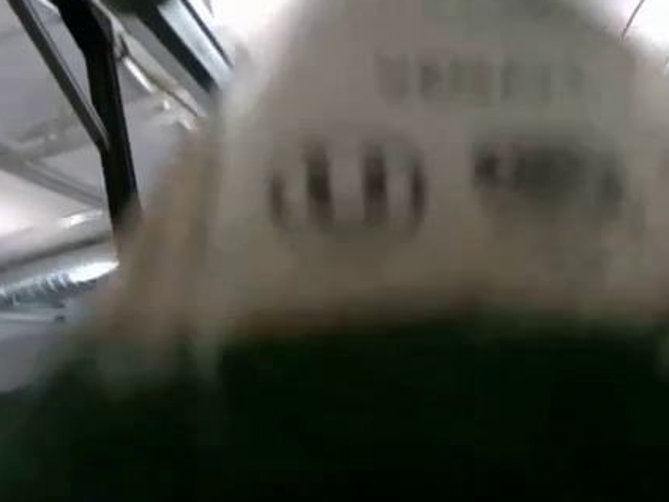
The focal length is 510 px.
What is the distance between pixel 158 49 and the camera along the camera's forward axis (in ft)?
4.668

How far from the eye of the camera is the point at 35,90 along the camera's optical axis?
2.357m

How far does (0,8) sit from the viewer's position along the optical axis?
1911mm

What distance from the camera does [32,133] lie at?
2621 millimetres

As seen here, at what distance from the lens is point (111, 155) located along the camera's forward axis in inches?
28.89

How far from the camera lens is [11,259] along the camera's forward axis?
3.735 m

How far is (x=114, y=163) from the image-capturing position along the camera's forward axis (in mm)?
732

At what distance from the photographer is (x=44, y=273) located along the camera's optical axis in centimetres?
379.0

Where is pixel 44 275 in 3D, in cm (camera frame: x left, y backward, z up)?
(198.4, -378.9, -17.0)

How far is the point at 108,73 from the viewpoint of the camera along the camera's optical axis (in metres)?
0.759
